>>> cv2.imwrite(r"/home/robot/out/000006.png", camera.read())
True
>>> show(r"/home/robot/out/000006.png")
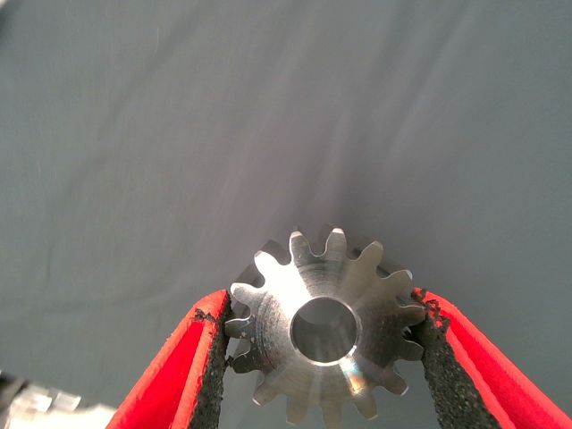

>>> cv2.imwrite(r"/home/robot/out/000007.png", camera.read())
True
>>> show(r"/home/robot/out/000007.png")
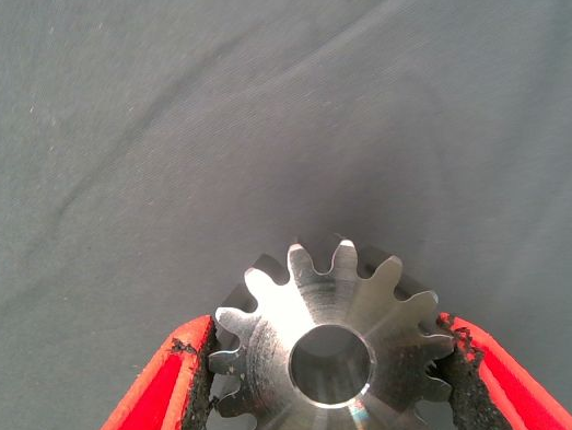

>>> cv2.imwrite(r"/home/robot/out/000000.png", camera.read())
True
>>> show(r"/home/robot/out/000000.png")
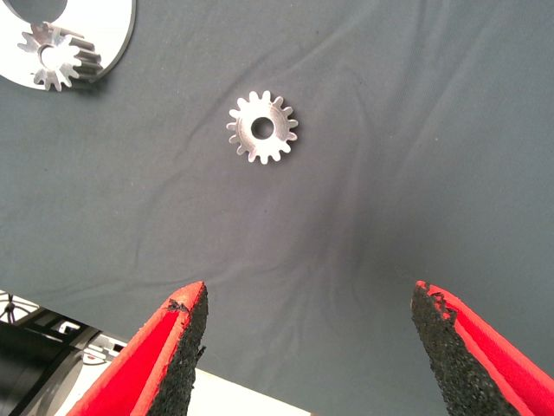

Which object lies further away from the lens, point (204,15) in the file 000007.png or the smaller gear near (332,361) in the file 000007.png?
point (204,15) in the file 000007.png
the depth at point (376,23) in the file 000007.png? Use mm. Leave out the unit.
139
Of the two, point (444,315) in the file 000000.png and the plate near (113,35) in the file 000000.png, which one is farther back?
plate near (113,35) in the file 000000.png
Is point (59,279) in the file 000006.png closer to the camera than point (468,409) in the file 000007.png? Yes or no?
no
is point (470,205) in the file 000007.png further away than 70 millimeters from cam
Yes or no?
yes
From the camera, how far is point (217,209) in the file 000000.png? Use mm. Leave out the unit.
279
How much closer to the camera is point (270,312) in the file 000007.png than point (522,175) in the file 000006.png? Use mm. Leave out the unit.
150
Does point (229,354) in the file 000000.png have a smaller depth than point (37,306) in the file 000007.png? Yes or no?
no
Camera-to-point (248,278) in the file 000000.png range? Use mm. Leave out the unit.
297
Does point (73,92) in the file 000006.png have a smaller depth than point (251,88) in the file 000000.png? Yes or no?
yes
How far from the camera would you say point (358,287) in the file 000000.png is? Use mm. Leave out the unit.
296
